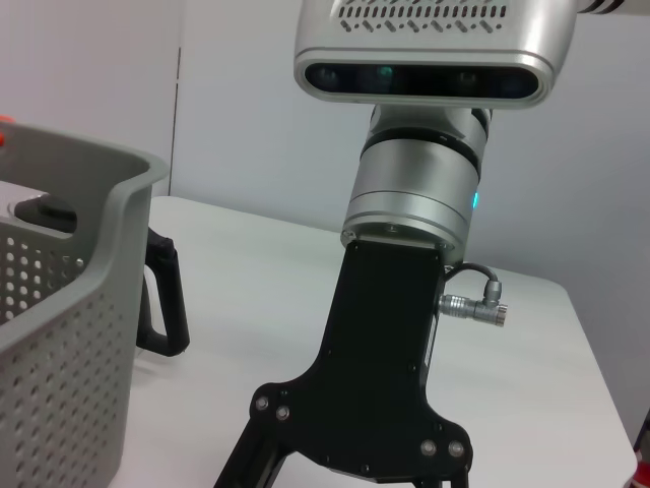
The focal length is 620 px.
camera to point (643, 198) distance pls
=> about 80.3 centimetres
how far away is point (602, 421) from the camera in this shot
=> about 52.6 centimetres
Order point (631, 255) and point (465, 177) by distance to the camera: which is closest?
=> point (465, 177)
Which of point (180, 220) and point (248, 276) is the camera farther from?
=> point (180, 220)
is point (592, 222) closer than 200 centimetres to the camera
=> yes
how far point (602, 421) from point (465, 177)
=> about 36.4 centimetres
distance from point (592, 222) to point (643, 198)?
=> about 6.6 centimetres
